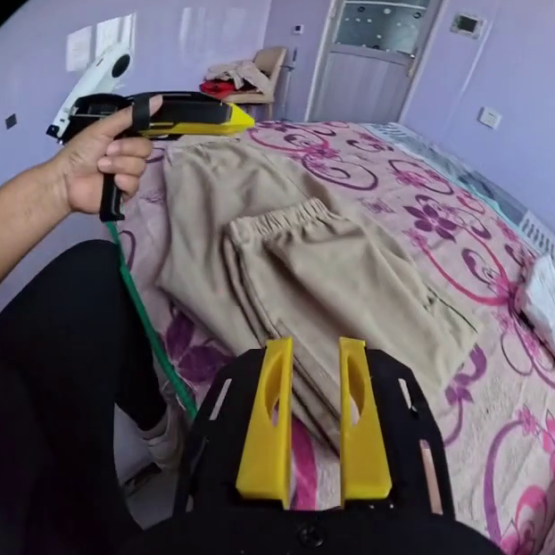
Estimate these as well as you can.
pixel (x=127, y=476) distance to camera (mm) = 522
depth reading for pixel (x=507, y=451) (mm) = 184
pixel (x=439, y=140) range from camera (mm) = 1285
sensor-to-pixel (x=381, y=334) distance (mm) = 251
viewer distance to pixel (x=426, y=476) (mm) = 44
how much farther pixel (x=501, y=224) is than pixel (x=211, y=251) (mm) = 309
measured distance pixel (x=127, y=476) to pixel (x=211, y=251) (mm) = 714
